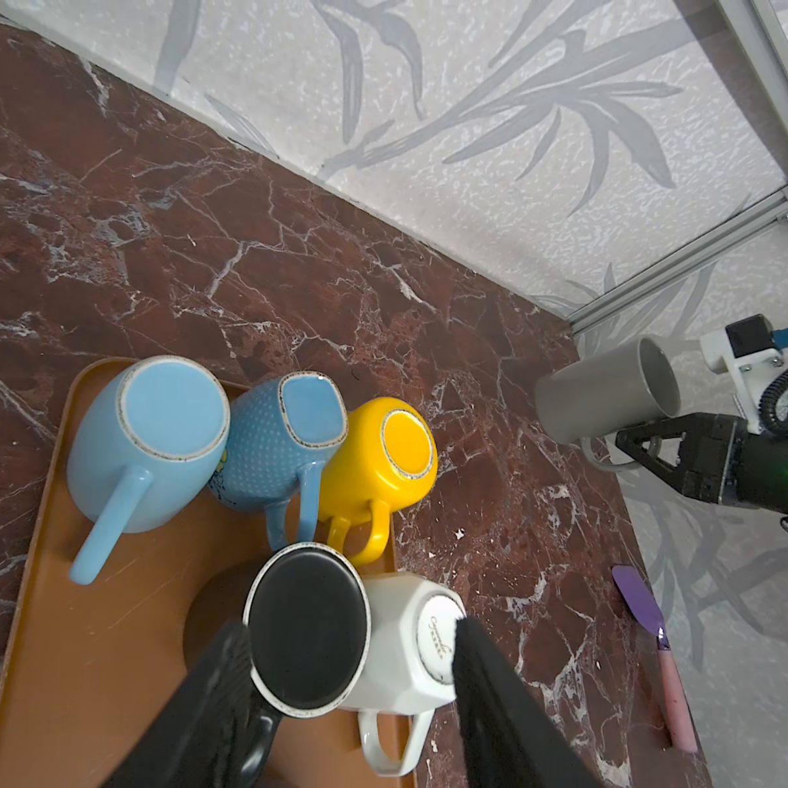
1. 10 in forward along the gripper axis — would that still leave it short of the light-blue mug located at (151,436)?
No.
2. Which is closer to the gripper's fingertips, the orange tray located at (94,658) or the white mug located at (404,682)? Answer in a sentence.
I'd say the white mug.
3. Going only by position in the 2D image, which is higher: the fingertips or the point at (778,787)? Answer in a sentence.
In the 2D image, the fingertips appear higher than the point at (778,787).
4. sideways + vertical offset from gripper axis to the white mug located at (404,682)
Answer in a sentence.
Go 1.3 in right and 6.4 in down.
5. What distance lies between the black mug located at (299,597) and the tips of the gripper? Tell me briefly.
Something like 6.4 in.
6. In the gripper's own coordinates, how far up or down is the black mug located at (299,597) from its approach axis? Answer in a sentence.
The gripper should go 4.6 in down.
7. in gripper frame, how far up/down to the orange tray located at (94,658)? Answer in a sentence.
It's 6.1 in down in the gripper's frame.
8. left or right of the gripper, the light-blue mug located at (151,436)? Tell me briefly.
Left, judging by the image.
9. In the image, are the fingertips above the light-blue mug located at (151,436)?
No.
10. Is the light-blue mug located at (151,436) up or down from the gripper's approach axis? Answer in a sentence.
Go down.
